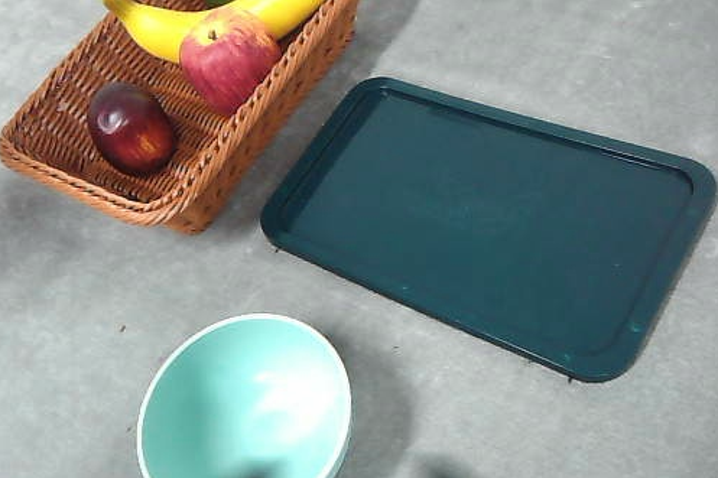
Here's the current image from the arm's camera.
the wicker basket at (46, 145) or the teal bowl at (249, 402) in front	teal bowl
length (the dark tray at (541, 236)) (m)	0.267
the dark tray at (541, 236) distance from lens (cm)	41.1
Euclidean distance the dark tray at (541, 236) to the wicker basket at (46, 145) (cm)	38.7
